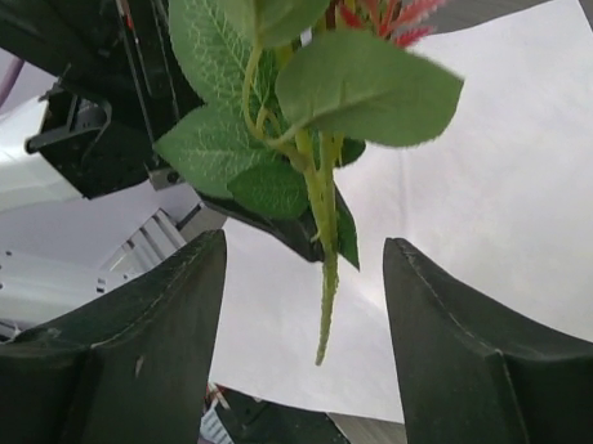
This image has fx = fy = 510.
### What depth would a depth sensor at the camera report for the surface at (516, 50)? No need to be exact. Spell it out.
Sixty-six centimetres

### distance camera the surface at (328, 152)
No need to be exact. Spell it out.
Fifteen centimetres

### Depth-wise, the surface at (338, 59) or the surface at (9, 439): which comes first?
The surface at (9, 439)

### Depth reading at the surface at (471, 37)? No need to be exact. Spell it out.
Seventy-two centimetres

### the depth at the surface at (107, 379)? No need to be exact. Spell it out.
Seven centimetres

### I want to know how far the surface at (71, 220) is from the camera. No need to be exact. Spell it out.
Seventy-eight centimetres

